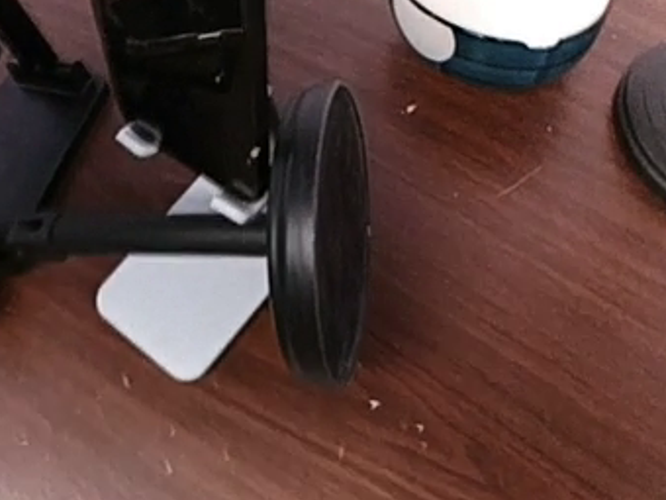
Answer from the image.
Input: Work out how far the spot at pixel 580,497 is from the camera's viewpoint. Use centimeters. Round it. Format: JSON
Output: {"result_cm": 26}
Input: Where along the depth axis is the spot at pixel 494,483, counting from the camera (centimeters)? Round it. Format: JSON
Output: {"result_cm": 26}
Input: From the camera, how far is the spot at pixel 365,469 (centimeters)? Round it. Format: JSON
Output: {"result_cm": 27}
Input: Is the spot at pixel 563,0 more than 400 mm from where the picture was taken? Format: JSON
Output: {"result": false}
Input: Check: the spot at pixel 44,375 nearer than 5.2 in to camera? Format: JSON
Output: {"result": false}
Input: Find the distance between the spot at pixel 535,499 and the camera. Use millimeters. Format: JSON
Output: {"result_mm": 258}
